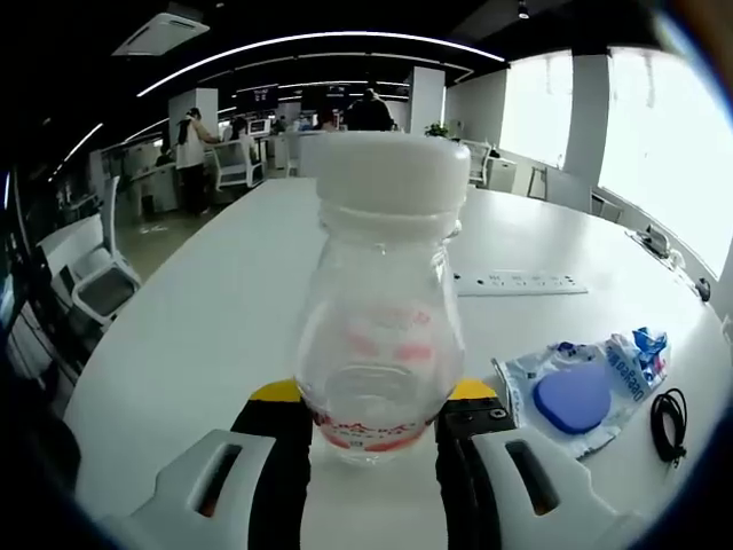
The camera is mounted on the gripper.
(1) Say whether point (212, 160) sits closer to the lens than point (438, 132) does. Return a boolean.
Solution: true
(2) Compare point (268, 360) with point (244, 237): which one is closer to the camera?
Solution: point (268, 360)
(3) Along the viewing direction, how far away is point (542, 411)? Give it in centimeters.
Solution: 13.8cm
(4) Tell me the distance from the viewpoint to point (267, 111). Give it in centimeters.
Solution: 249.3cm
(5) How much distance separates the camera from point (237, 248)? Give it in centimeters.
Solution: 35.1cm
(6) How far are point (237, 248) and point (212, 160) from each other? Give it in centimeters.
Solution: 279.6cm
